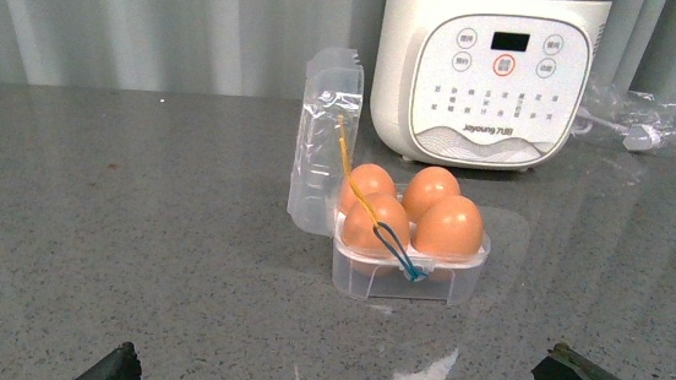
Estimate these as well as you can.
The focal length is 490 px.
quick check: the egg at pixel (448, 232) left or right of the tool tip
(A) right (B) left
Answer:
(A)
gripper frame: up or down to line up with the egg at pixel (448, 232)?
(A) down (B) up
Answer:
(A)
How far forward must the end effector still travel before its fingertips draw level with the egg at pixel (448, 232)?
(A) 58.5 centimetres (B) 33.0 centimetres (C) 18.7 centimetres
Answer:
(C)
